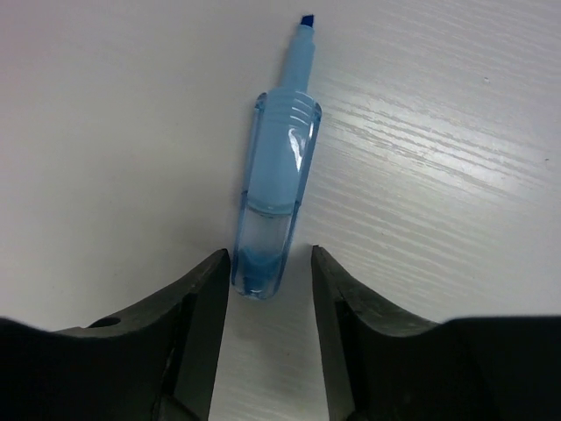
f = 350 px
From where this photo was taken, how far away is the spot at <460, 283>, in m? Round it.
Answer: Roughly 0.15 m.
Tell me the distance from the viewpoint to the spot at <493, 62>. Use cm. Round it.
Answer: About 14 cm.
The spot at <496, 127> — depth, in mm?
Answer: I'd estimate 139 mm.
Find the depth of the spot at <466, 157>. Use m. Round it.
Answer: The camera is 0.14 m from the spot at <466, 157>.
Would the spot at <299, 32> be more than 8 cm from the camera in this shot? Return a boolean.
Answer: true
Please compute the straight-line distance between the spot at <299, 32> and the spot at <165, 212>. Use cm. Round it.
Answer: About 9 cm, straight-line.
